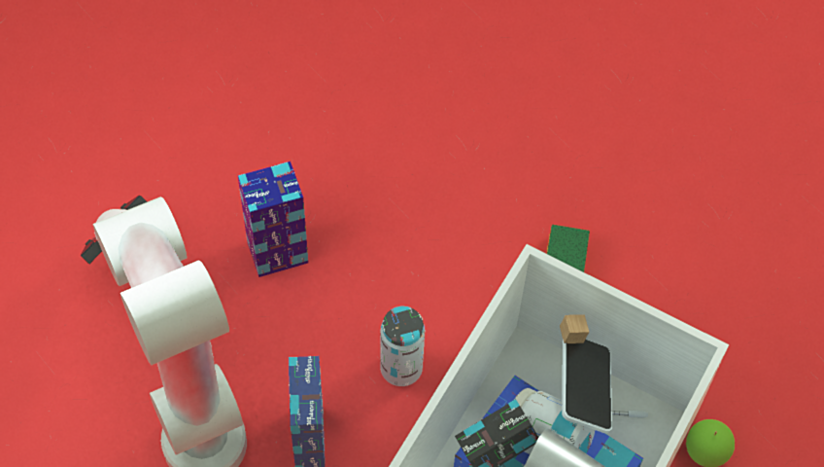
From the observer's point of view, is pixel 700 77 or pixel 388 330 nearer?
pixel 388 330

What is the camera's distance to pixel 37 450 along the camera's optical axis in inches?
83.31

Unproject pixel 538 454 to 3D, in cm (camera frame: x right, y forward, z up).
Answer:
(16.0, 189.4, -27.8)

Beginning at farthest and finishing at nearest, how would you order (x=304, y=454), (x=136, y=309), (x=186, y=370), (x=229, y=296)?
(x=229, y=296) → (x=304, y=454) → (x=186, y=370) → (x=136, y=309)

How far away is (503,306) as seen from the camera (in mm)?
2047

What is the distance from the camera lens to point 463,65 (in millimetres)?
2470

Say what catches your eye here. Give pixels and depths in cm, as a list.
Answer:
- phone (587, 385): 201.4 cm

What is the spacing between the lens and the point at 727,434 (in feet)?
6.857

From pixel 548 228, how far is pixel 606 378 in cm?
35.1

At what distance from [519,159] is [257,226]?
471mm

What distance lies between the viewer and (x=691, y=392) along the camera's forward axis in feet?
6.919

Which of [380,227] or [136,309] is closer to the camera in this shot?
[136,309]

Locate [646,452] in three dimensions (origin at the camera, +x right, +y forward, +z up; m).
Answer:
(0.332, 2.132, -0.310)

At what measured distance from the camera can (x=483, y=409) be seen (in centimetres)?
216.0

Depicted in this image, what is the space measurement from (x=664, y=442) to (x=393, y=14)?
85.8 cm

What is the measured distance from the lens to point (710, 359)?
2.010m

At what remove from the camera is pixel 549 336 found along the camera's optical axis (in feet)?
7.216

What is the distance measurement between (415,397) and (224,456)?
0.287m
